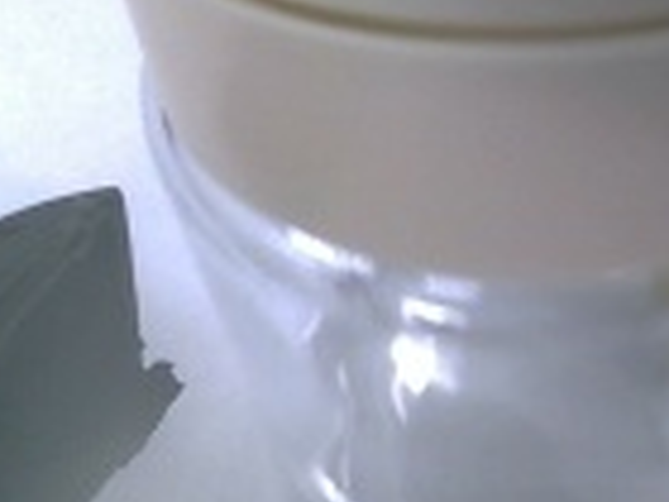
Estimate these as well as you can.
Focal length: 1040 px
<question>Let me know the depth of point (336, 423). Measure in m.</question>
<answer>0.159 meters</answer>
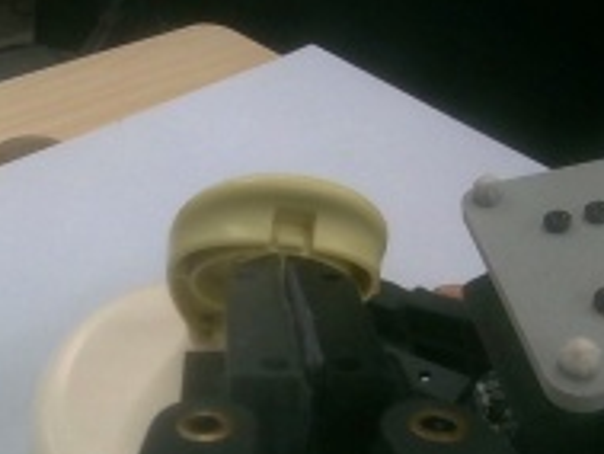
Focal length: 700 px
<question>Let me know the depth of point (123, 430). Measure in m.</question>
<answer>0.104 meters</answer>
